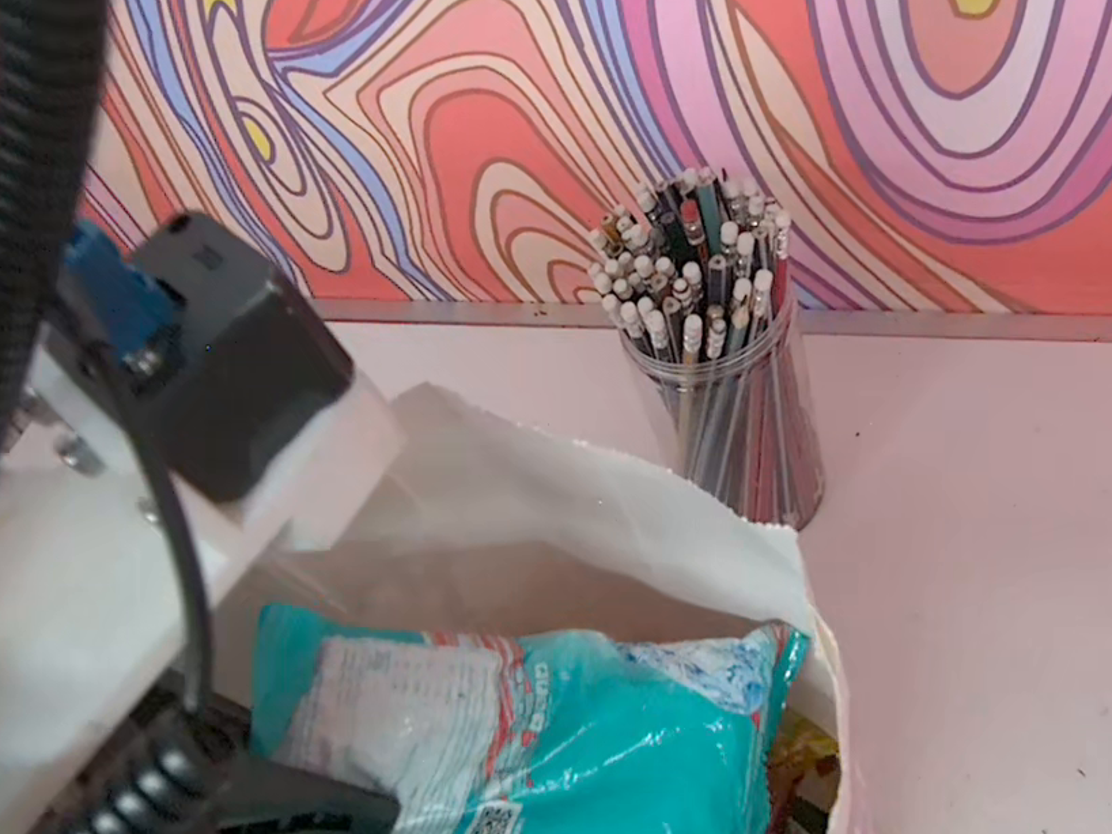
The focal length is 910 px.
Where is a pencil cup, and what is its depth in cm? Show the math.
Position in the image: (741, 423)
Edges: (672, 439), (811, 415)
Apparent size = √((811 − 672)² + (439 − 415)²) = 141 px
Actual size ≈ 7.1 cm
Depth = focal length × actual size ÷ apparent size = 910 × 7.1 ÷ 141 = 45.8 cm
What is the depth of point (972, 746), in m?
0.424
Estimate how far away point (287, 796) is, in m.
0.198
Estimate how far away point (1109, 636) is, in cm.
43.8
